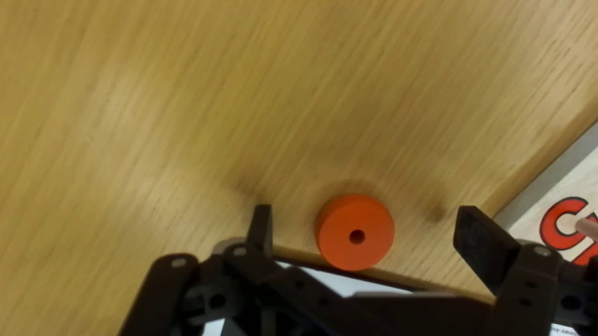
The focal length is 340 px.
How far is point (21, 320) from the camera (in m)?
0.169
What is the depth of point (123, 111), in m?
0.141
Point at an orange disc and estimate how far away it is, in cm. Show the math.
Position in the image: (346, 229)
Edge pixels: (314, 232), (394, 232)
Size in pixels = 394 − 314 = 80 px
Real size ≈ 3.7 cm
Depth = focal length × real size ÷ size in pixels = 340 × 3.7 ÷ 80 = 15.7 cm
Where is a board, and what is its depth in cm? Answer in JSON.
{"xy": [528, 223], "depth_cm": 16.0}
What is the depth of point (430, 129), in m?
0.154
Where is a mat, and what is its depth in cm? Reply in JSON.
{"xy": [352, 285], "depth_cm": 17.0}
